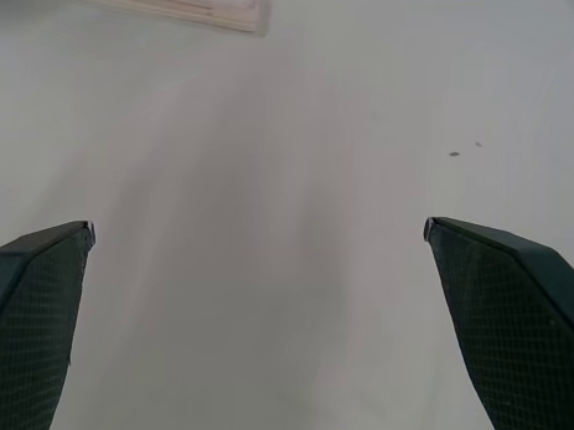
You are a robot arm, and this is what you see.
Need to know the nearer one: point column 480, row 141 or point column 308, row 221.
point column 308, row 221
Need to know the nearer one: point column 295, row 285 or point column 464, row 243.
point column 464, row 243
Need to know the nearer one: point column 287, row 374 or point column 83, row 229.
point column 83, row 229
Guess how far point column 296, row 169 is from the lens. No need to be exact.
approximately 9 inches
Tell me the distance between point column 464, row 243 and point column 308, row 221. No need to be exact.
approximately 5 inches
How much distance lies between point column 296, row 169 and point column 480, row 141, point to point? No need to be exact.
approximately 4 inches
